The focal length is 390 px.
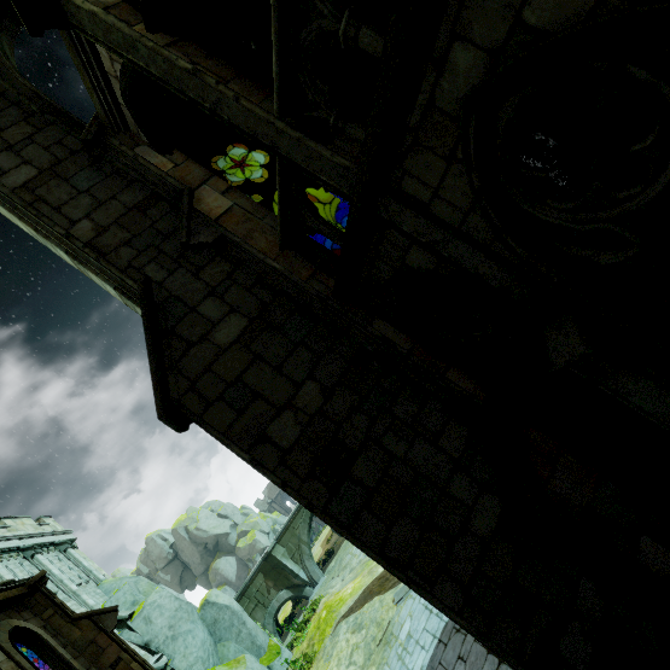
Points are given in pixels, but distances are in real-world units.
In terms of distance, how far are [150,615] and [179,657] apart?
7.64 ft

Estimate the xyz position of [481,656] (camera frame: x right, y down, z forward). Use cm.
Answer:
(331, 719, 878)

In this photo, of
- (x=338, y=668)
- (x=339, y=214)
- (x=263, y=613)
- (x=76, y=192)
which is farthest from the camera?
(x=339, y=214)

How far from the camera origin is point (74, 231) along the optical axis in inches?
257

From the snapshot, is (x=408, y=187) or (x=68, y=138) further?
(x=68, y=138)

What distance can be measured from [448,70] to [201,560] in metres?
69.5

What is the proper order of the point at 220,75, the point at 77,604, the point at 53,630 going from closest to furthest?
the point at 220,75 < the point at 53,630 < the point at 77,604

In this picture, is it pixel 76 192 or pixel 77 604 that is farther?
pixel 77 604

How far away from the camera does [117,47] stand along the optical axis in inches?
198

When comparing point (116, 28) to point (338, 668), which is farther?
point (338, 668)

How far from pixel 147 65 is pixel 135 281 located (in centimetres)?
298

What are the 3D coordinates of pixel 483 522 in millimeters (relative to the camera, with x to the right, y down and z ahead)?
(2080, 2588, 5374)

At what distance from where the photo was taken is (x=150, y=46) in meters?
4.58

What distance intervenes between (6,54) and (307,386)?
947 centimetres

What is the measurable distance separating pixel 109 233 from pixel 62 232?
67 centimetres

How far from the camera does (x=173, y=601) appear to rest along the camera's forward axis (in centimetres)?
2035

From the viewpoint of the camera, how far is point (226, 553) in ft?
195

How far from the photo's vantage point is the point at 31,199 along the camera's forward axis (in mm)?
6671

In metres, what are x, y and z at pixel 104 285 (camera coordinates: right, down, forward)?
(-3.85, -0.85, 6.64)

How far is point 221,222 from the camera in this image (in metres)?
6.72

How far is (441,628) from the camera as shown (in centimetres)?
1099

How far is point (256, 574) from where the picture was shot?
30.7 metres

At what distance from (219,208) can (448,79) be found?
16.1ft
